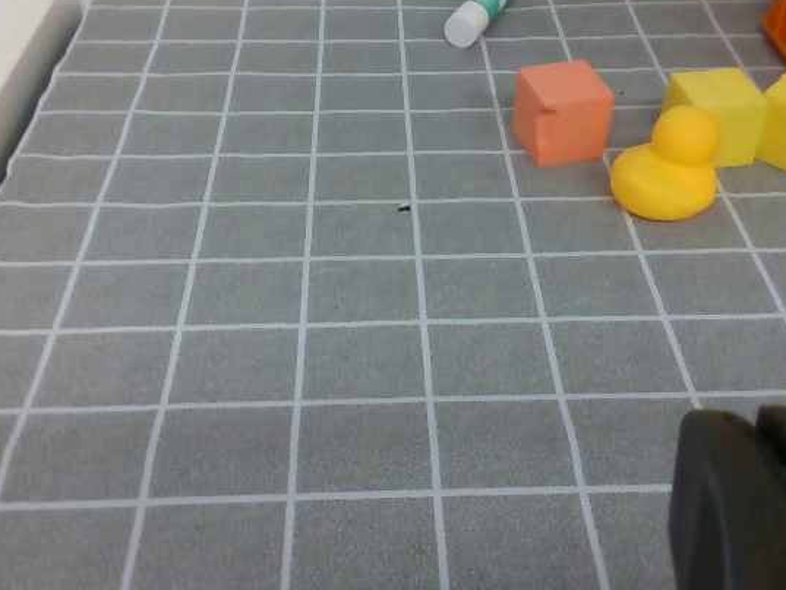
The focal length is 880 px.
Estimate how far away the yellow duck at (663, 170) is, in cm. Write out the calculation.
Actual span ~ 5.0 cm
Endpoints: (661, 220), (667, 111)
Span in pixels = sqrt((667 - 661)**2 + (220 - 111)**2) = 109 px
Depth = focal length * actual span / span in pixels = 880 * 5.0 / 109 = 40.4 cm
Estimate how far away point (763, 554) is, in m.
0.078
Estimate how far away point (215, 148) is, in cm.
46.0
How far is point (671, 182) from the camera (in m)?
0.400
